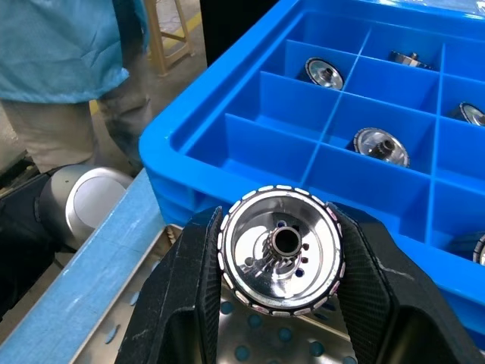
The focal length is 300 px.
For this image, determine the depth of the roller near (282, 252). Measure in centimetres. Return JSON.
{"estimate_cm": 7.9}
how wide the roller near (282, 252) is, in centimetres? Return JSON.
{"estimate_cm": 3.3}
